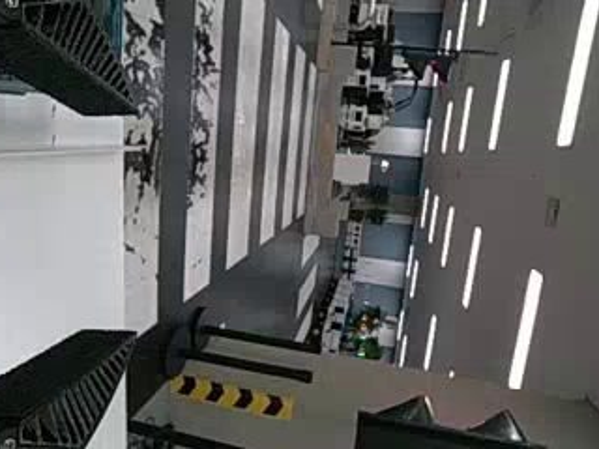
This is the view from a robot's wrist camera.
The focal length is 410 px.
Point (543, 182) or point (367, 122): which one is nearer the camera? point (543, 182)
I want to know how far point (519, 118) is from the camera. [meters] around 4.98 meters
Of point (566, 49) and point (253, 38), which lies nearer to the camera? point (253, 38)
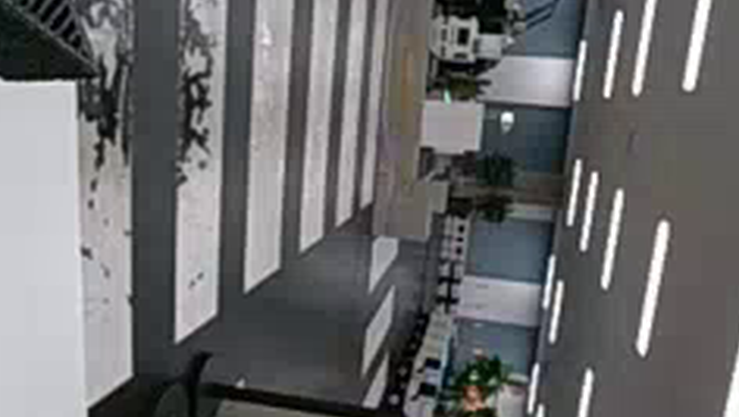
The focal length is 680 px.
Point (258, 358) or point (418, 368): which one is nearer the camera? point (258, 358)
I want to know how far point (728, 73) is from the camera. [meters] around 5.11 meters
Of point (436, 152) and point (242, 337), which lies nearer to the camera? point (242, 337)
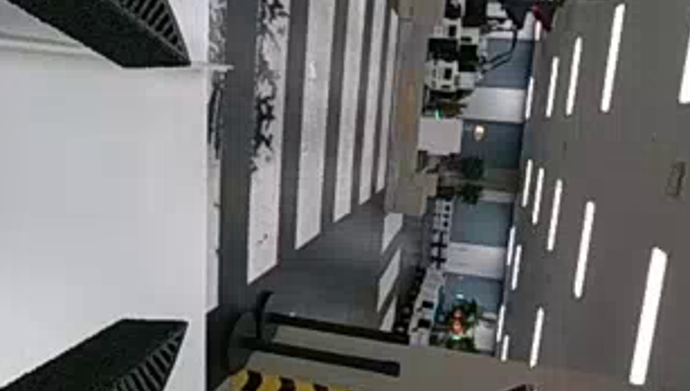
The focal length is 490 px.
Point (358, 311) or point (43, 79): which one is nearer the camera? point (43, 79)
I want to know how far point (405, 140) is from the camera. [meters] around 7.20 meters
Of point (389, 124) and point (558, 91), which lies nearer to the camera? point (389, 124)
